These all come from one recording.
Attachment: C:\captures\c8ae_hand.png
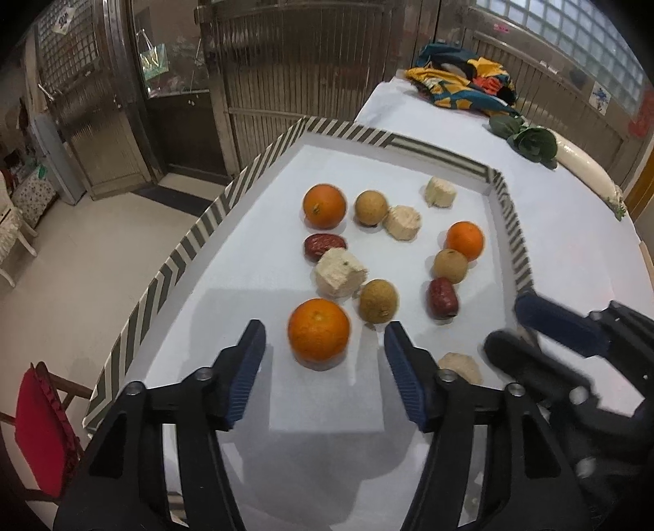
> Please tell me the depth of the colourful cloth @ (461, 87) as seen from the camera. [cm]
about 36.1 centimeters
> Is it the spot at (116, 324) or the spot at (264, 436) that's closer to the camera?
the spot at (264, 436)
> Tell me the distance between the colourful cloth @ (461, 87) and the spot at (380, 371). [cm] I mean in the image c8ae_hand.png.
about 54.7 centimeters
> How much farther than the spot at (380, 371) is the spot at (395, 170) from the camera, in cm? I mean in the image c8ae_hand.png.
about 11.1 centimeters
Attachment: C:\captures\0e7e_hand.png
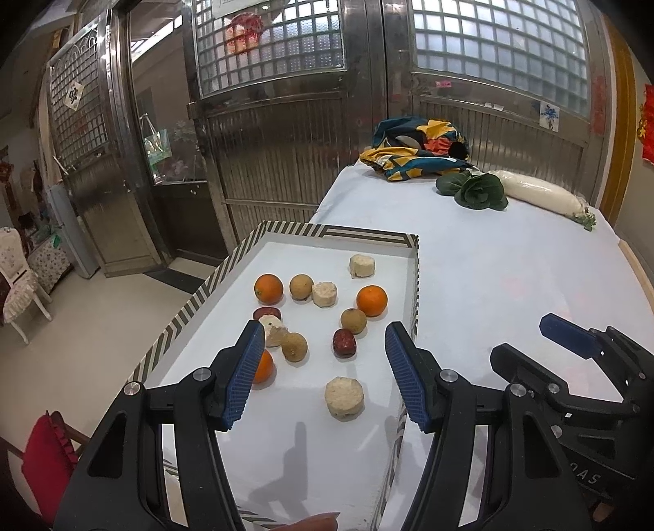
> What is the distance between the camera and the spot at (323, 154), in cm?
about 82.5 centimeters
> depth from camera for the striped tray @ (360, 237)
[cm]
about 33.5 centimeters
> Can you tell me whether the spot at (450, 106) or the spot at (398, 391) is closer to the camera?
the spot at (398, 391)
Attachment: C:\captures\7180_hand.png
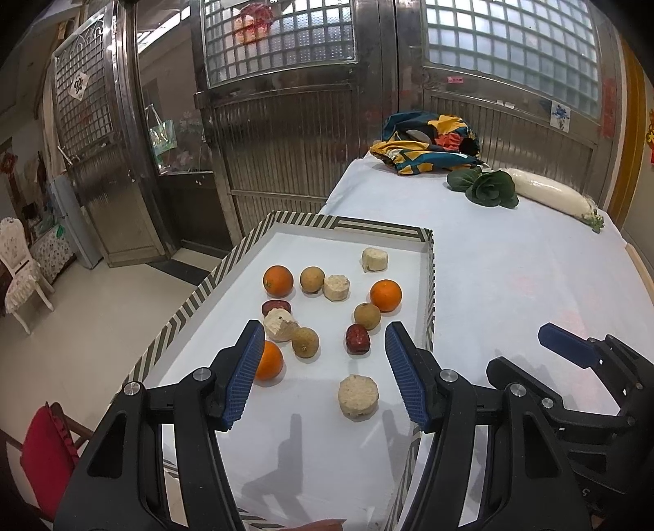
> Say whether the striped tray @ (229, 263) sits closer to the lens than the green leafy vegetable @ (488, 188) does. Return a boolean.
true
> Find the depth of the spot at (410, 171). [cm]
about 53.2 centimeters
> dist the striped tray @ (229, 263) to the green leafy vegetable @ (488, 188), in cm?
about 51.2 centimeters
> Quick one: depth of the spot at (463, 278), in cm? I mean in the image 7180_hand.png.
about 27.7 centimeters
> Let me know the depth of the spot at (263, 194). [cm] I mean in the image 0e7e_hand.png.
about 102.9 centimeters
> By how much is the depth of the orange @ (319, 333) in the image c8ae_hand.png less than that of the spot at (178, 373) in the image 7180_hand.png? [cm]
7.8 centimeters
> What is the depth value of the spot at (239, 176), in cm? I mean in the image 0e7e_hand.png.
about 101.1 centimeters
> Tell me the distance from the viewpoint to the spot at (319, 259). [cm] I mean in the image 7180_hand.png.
about 31.7 centimeters
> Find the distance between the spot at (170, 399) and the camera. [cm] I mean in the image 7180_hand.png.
about 6.5 centimeters
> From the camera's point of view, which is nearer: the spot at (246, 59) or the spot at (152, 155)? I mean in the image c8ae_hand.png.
the spot at (246, 59)
